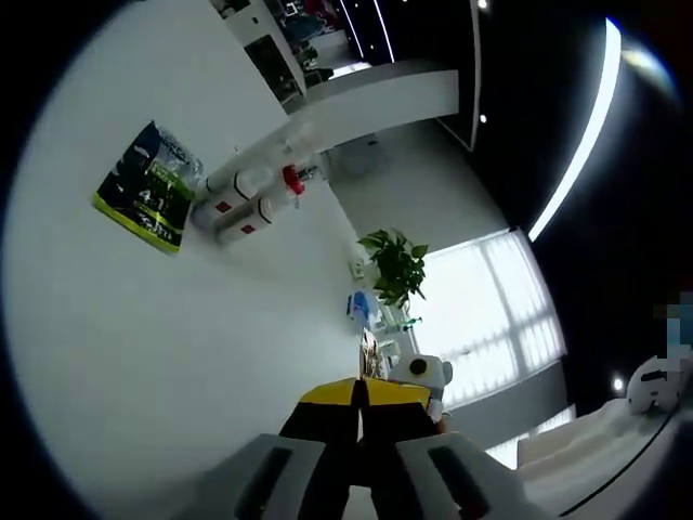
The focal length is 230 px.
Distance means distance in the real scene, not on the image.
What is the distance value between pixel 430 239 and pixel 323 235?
2.054 meters

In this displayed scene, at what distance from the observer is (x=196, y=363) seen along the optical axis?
0.566ft

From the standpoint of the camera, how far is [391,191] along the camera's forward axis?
2.889 meters

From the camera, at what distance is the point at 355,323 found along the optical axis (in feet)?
2.674

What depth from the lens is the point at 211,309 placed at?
22.0 centimetres

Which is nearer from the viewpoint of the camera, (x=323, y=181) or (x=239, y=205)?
(x=239, y=205)

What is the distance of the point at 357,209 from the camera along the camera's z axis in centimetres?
291.8

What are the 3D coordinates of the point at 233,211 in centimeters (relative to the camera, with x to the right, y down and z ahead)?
(-15.2, -7.8, 24.6)

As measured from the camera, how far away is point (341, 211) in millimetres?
1339

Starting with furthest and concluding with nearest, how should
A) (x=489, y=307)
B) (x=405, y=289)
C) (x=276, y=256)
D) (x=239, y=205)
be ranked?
1. (x=489, y=307)
2. (x=405, y=289)
3. (x=276, y=256)
4. (x=239, y=205)

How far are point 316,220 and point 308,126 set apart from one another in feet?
1.869

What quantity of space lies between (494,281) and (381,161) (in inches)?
86.87

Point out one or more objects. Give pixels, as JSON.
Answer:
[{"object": "white desk", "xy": [162, 356]}]

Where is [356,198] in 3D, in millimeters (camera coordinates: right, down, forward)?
(1, -1025, 2974)

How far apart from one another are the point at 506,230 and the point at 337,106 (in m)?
2.486

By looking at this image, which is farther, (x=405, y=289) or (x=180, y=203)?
(x=405, y=289)

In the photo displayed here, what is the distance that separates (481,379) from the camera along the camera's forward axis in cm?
196.6

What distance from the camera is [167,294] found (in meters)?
0.164
